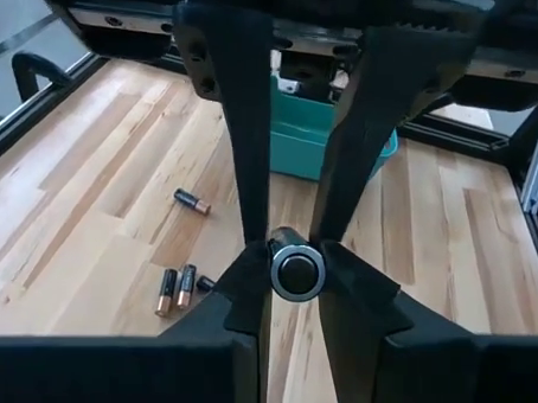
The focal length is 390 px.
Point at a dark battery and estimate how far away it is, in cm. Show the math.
Position in the image: (170, 274)
Edges: (161, 316), (171, 270)
Span in the image = √((171 − 161)² + (316 − 270)²) = 47 px
Actual span ≈ 4.7 cm
Distance = focal length × actual span ÷ span in the image = 390 × 4.7 ÷ 47 = 39.0 cm
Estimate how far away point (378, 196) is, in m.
0.56
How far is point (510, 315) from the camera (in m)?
0.45
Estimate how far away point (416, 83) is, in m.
0.11
